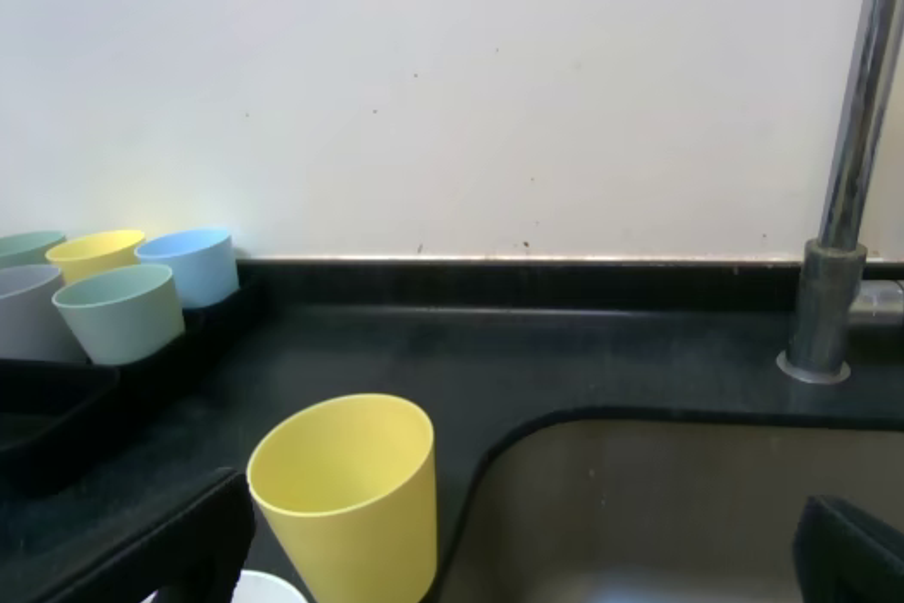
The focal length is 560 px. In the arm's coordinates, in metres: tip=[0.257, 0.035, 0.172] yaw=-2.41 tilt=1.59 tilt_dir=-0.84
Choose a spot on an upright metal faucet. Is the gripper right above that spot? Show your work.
Upright metal faucet: pixel (856, 138)
Going straight down, the gripper lands: below the picture
Offset right in the picture ≈ 0.195 m
Offset up in the picture ≈ 0.277 m
Picture right, in the arm's axes = (cos(yaw), sin(yaw)) = (cos(-2.41), sin(-2.41)) = (-0.744, -0.668)
Picture up, in the arm's axes = (-sin(yaw), cos(yaw)) = (0.668, -0.744)
Move = offset right × picture right + offset up × picture up = 0.195 × (-0.744, -0.668) + 0.277 × (0.668, -0.744) = (0.040, -0.336) m
Target = tip + move = (0.257, 0.035) + (0.040, -0.336) = (0.297, -0.301) m
Distance to move = √(0.040² + (-0.336)²) = 0.338 m
Lined up (within 0.02 m)? 0.338 ≥ 0.02, so no
